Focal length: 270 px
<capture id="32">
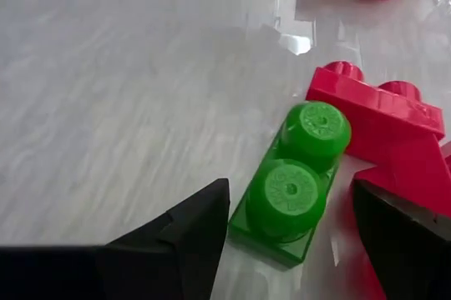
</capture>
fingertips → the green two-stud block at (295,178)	1.0 centimetres.
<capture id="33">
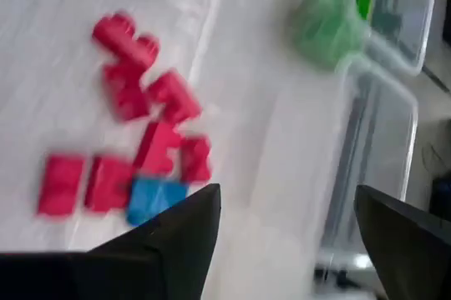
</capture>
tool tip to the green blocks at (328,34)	38.2 centimetres.
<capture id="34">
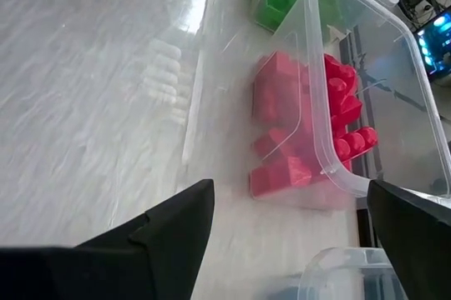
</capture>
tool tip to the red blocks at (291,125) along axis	16.1 centimetres.
